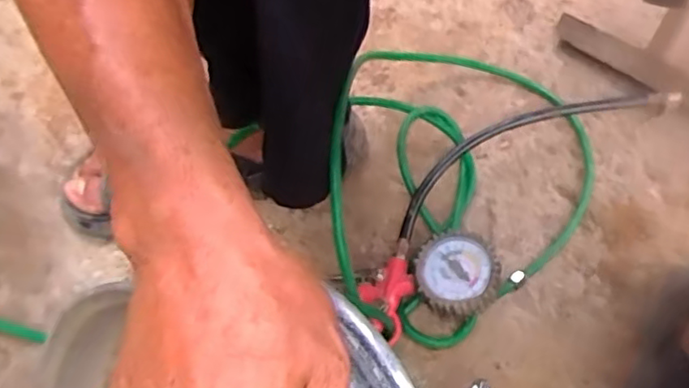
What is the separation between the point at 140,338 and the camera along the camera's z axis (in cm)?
26.5

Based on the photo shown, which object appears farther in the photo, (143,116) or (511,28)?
(511,28)

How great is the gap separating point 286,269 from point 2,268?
500 millimetres

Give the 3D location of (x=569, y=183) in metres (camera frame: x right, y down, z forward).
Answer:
(0.227, -0.010, 0.603)

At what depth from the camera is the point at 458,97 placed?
677 mm

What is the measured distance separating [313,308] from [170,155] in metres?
0.082

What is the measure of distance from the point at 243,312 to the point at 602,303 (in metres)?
0.390

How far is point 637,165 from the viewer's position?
59.1 cm

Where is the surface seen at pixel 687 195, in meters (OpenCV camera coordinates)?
(0.332, 0.001, 0.564)

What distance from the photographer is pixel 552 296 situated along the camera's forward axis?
533mm

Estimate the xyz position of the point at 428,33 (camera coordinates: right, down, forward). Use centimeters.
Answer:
(10.2, -18.5, 73.2)

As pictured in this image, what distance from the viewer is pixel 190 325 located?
24.8 cm

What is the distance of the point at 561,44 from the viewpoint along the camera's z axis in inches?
27.32

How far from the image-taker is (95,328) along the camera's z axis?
0.386m

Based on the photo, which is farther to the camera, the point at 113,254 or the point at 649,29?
the point at 649,29

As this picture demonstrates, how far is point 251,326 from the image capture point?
245 mm

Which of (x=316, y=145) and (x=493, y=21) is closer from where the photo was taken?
(x=316, y=145)

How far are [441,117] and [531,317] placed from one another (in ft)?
0.710

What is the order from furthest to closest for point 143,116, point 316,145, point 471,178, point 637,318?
point 471,178 → point 637,318 → point 316,145 → point 143,116

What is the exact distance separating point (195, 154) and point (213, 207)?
0.069 ft

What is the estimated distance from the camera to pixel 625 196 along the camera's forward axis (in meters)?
0.576

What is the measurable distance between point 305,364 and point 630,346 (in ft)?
1.211

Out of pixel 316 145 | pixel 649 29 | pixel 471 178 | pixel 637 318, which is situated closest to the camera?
pixel 316 145
